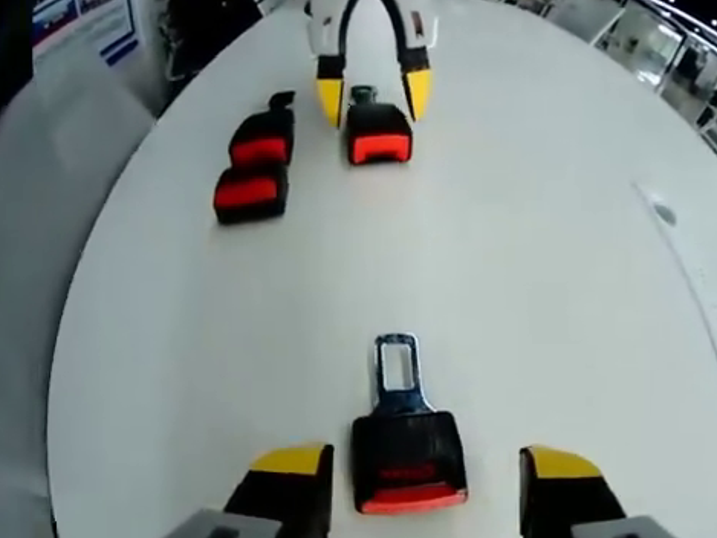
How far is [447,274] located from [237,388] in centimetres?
14.4

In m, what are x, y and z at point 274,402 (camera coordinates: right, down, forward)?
(-0.047, 0.069, 0.158)

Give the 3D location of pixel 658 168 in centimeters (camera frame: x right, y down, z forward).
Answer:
(41.9, -16.7, 29.9)

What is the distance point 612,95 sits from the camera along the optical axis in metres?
0.448

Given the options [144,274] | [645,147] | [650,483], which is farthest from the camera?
[645,147]

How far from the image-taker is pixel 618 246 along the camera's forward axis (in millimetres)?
212

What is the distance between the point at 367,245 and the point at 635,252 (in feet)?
0.774

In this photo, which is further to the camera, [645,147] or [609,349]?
[645,147]

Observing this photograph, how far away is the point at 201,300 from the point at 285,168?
0.109m

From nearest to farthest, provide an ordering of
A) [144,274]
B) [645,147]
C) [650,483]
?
1. [650,483]
2. [144,274]
3. [645,147]

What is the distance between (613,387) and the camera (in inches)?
5.85

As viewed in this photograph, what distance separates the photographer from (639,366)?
0.154 meters

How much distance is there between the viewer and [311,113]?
313mm

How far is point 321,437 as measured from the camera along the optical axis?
0.483 ft

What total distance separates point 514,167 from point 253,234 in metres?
0.229

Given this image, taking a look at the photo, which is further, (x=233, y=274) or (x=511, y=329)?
(x=233, y=274)

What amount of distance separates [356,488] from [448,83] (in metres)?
0.436

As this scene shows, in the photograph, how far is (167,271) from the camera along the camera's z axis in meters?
0.208

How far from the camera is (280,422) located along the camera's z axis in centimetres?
15.2

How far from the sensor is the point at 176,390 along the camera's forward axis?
161 mm

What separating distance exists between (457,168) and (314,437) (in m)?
0.229

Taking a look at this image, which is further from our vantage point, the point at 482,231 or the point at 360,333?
the point at 482,231

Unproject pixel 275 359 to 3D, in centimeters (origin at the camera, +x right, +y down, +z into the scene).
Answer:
(-4.7, 4.9, 17.1)
